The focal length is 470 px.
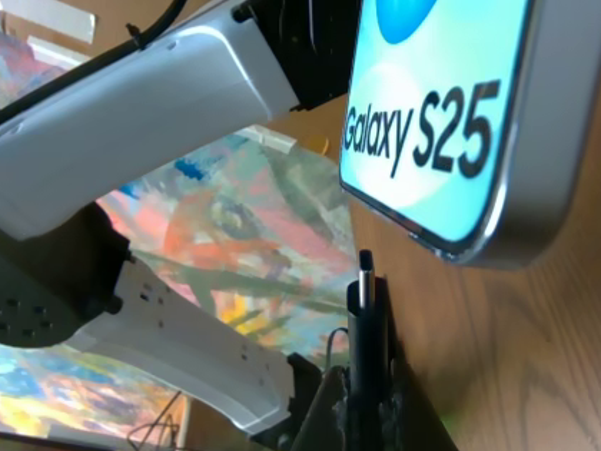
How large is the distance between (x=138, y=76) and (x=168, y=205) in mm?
846

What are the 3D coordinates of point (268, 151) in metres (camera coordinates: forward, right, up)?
(0.943, -0.061, 0.148)

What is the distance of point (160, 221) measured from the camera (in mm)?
1083

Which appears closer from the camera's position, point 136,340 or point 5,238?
point 5,238

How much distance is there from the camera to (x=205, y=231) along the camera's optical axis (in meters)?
1.103

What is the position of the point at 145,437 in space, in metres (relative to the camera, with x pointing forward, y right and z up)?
(1.731, -0.552, -0.763)

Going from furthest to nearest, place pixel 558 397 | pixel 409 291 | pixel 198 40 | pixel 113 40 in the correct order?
pixel 113 40
pixel 409 291
pixel 558 397
pixel 198 40

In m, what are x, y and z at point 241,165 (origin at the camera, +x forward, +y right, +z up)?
(0.970, -0.118, 0.123)

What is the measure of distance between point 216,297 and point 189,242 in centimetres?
21.1

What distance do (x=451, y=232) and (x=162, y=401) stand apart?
1799 millimetres

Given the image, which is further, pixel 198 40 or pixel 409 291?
pixel 409 291

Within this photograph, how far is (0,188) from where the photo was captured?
0.255 metres

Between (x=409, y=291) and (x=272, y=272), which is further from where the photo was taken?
(x=272, y=272)

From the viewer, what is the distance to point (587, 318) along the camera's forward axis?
0.332 metres

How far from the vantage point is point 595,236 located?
13.58 inches

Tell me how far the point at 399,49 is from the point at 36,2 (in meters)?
0.847

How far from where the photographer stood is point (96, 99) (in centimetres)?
23.8

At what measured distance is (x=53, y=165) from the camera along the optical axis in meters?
0.254

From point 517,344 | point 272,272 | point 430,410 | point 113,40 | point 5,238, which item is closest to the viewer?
point 430,410

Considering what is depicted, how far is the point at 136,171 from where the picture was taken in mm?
266

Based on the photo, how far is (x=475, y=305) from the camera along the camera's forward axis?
0.455m

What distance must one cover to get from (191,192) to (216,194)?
0.176 feet

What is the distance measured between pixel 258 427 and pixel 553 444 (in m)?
0.242
